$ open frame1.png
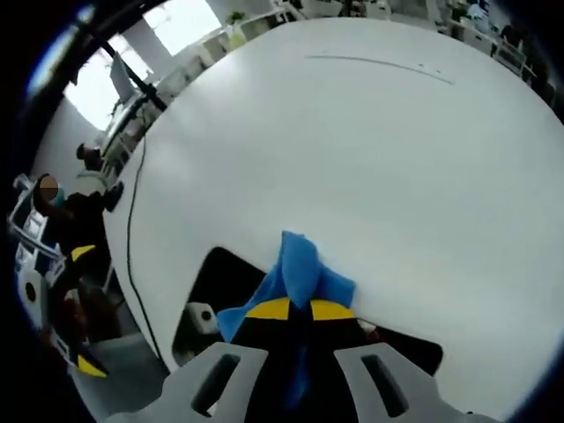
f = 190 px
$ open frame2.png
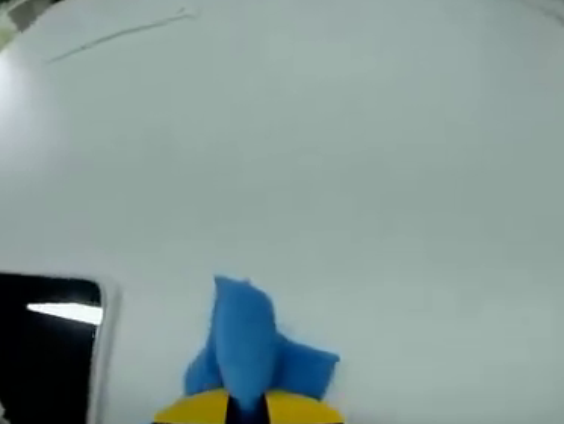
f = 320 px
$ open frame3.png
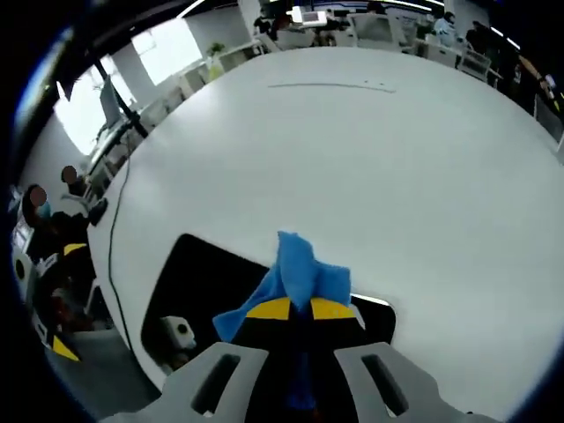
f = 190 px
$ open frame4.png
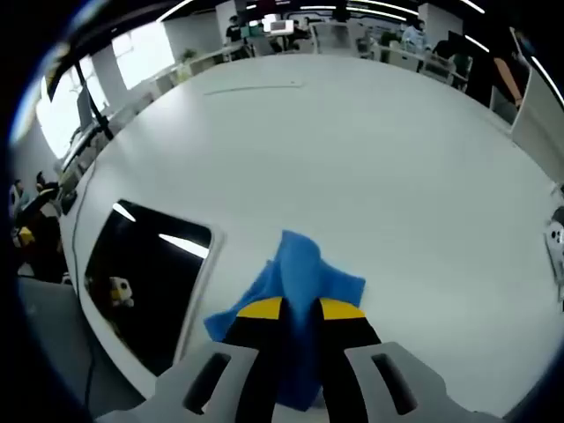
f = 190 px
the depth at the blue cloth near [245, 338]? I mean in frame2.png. roughly 10.6 centimetres
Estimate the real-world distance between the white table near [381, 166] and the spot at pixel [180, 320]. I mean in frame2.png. roughly 15.1 centimetres
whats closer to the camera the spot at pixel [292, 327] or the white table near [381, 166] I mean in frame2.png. the spot at pixel [292, 327]
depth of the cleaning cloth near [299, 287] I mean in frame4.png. roughly 10.3 centimetres
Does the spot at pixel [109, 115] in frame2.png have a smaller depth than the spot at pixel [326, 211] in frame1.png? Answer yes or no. no
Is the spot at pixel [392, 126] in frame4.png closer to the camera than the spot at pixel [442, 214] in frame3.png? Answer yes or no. no
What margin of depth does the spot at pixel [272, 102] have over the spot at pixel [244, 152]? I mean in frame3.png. roughly 7.6 centimetres
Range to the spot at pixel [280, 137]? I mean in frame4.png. roughly 23.3 centimetres
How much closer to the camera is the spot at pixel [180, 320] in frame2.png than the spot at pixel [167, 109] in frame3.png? 267.1 centimetres
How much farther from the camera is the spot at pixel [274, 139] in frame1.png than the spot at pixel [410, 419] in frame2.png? 8.5 centimetres
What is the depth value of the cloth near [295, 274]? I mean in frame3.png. roughly 10.8 centimetres
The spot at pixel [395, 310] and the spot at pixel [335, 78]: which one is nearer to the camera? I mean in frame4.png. the spot at pixel [395, 310]
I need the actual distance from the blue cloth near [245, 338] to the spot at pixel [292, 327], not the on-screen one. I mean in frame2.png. roughly 4.7 centimetres
